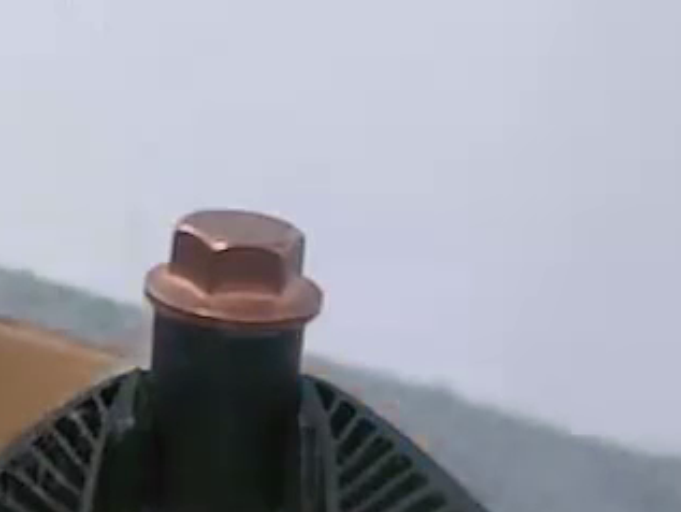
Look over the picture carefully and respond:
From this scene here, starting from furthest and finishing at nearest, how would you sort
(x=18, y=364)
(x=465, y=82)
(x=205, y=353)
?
(x=465, y=82), (x=18, y=364), (x=205, y=353)

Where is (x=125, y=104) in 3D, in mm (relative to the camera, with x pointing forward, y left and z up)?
(439, 99, 70)

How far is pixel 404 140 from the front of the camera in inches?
16.63

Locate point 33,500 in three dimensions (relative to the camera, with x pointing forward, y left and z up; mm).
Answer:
(97, 31, -24)

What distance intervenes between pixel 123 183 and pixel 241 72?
0.258 ft

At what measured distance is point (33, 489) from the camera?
9.7cm

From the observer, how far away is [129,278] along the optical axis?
18.11 inches

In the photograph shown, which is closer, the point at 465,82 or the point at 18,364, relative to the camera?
the point at 18,364

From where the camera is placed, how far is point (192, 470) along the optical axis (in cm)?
11.6

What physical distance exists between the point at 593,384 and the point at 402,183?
4.74 inches

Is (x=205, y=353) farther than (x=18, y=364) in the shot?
No

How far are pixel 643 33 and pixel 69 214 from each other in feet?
0.88

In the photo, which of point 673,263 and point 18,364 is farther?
point 673,263

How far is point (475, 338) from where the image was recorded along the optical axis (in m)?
0.44

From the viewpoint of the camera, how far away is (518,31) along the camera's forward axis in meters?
0.40

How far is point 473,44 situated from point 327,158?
80 mm

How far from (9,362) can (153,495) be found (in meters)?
0.21

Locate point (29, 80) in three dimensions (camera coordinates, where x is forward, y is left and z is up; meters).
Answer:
(0.444, 0.146, 0.082)

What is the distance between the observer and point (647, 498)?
0.40 metres

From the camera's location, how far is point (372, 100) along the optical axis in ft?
1.38

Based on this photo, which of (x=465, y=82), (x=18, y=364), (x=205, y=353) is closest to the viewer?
(x=205, y=353)

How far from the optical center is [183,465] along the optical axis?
0.12 m

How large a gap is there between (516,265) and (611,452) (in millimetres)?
89
